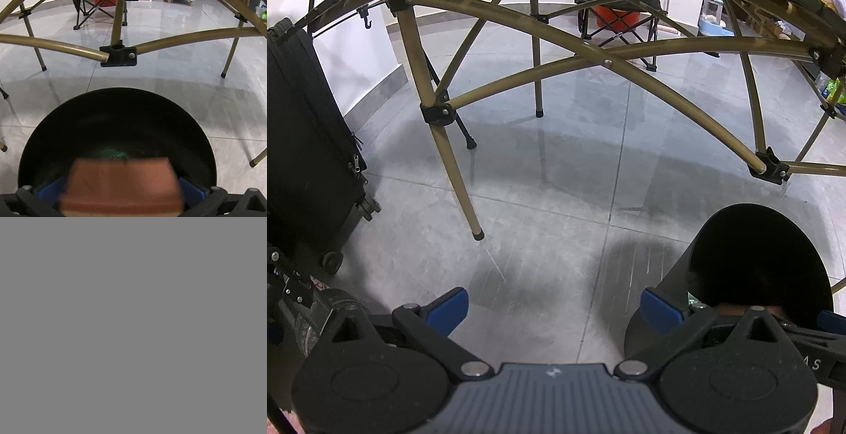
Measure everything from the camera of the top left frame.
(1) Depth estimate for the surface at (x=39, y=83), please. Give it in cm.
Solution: About 67.1 cm.
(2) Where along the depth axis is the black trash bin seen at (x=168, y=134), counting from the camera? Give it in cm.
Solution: About 23.1 cm.
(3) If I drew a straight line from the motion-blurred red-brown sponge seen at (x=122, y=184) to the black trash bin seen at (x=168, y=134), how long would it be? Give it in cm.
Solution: About 14.0 cm.
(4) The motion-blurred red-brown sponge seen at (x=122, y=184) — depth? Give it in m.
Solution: About 0.102 m.
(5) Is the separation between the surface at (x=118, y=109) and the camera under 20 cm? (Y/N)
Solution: N.
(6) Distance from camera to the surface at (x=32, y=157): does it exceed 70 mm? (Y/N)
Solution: Y.
